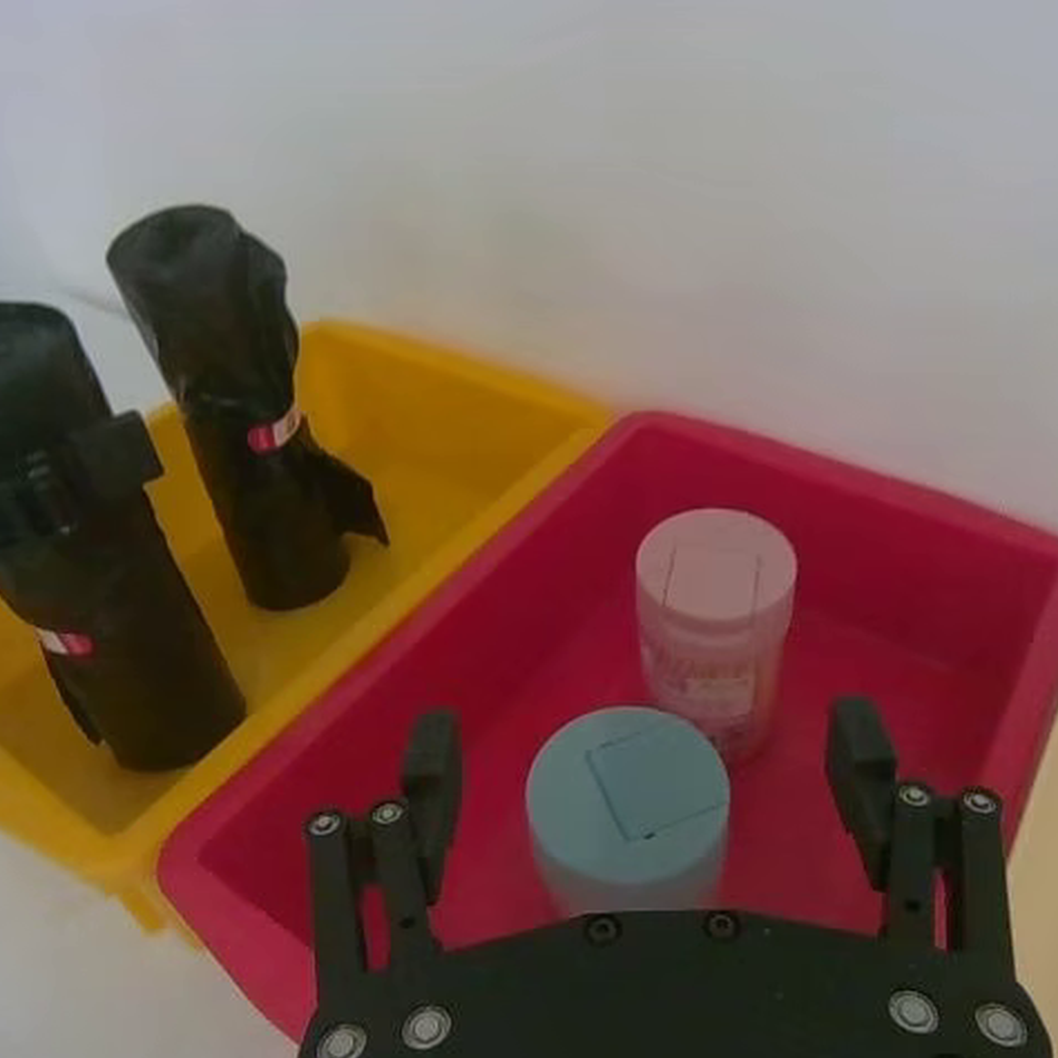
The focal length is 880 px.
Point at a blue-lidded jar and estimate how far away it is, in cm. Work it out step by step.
Position in the image: (628, 806)
Edge pixels: (527, 812), (728, 804)
Size in the image = √((728 - 527)² + (812 - 804)²) = 201 px
True size ≈ 4.7 cm
Distance = focal length · true size / size in the image = 880 · 4.7 / 201 = 20.6 cm
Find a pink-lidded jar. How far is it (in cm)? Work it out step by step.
Position in the image: (717, 590)
Edge pixels: (639, 632), (786, 632)
Size in the image = 786 - 639 = 147 px
True size ≈ 4.5 cm
Distance = focal length · true size / size in the image = 880 · 4.5 / 147 = 26.9 cm
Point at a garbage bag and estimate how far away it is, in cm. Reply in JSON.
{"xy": [103, 606], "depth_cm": 25.9}
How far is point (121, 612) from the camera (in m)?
0.264
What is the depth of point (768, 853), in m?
0.286
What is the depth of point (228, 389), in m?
0.301
